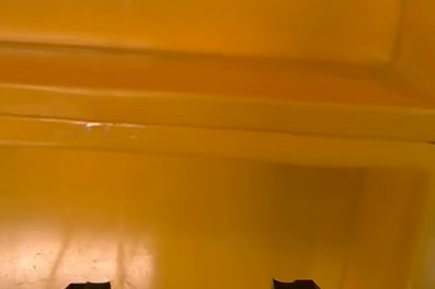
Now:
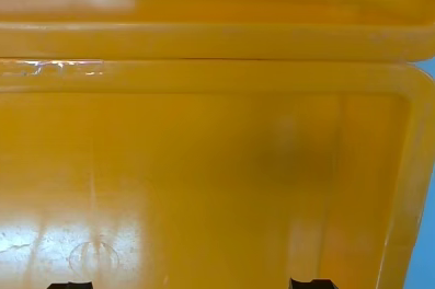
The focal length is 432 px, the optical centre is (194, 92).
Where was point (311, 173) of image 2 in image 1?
[331, 229]
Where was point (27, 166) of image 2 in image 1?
[62, 206]
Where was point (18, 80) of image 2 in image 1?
[65, 139]
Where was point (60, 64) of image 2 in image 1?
[105, 126]
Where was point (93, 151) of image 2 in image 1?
[124, 195]
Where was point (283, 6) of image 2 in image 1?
[311, 75]
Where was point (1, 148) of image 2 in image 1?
[39, 187]
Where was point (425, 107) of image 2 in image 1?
out of view
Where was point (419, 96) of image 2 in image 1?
out of view
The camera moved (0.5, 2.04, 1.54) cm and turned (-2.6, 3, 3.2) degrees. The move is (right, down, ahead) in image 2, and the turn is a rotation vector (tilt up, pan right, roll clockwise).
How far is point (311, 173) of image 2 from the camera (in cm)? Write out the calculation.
In image 1: (331, 229)
Lens distortion: small
With the camera's turn undone = (331, 229) rotated by (2.6, -3, -3.2) degrees = (312, 199)
Parallax in y = 199 - 173 = 26 px
Pixels from centre = 199 - 92 = 107 px
Depth = (focal length * move down - pixels from centre * move ahead) / parallax = (432 * 2.04 - 107 * 1.54) / 26 = (881.28 - 164.78) / 26 = 716.5 / 26 = 27.6 cm
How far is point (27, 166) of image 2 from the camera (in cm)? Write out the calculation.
In image 1: (62, 206)
Lens distortion: small
With the camera's turn undone = (62, 206) rotated by (2.6, -3, -3.2) degrees = (45, 195)
Parallax in y = 195 - 166 = 29 px
Pixels from centre = 195 - 92 = 103 px
Depth = (focal length * move down - pixels from centre * move ahead) / parallax = (432 * 2.04 - 103 * 1.54) / 29 = (881.28 - 158.62) / 29 = 722.66 / 29 = 24.9 cm
